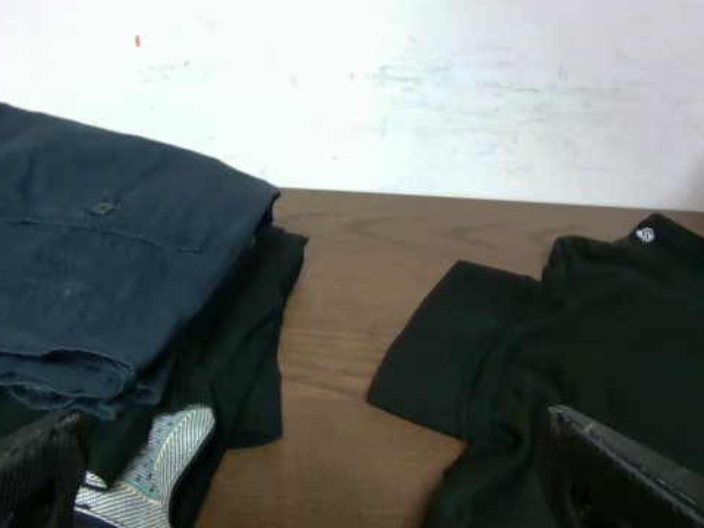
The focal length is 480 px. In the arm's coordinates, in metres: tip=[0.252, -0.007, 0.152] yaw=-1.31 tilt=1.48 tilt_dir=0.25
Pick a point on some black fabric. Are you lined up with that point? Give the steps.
Black fabric: pixel (635, 339)
Where the gripper would land if lowered straight down: below the picture
Offset right in the picture ≈ 0.270 m
Offset up in the picture ≈ 0.229 m
Picture right, in the arm's axes = (cos(yaw), sin(yaw)) = (cos(-1.31), sin(-1.31)) = (0.258, -0.966)
Picture up, in the arm's axes = (-sin(yaw), cos(yaw)) = (0.966, 0.258)
Move = offset right * picture right + offset up * picture up = 0.270 * (0.258, -0.966) + 0.229 * (0.966, 0.258) = (0.291, -0.202) m
Target = tip + move = (0.252, -0.007) + (0.291, -0.202) = (0.543, -0.209) m
Distance to move = sqrt(0.291^2 + (-0.202)^2) = 0.354 m
Lined up (within 0.02 m)? 0.354 >= 0.02, so no
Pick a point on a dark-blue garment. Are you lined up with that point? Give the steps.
Dark-blue garment: pixel (49, 235)
Where the gripper would land if lowered straight down: below the picture
Offset right in the picture ≈ -0.148 m
Offset up in the picture ≈ 0.177 m
Picture right, in the arm's axes = (cos(yaw), sin(yaw)) = (cos(-1.31), sin(-1.31)) = (0.258, -0.966)
Picture up, in the arm's axes = (-sin(yaw), cos(yaw)) = (0.966, 0.258)
Move = offset right * picture right + offset up * picture up = -0.148 * (0.258, -0.966) + 0.177 * (0.966, 0.258) = (0.133, 0.189) m
Target = tip + move = (0.252, -0.007) + (0.133, 0.189) = (0.385, 0.182) m
Distance to move = sqrt(0.133^2 + 0.189^2) = 0.231 m
Lined up (within 0.02 m)? 0.231 >= 0.02, so no
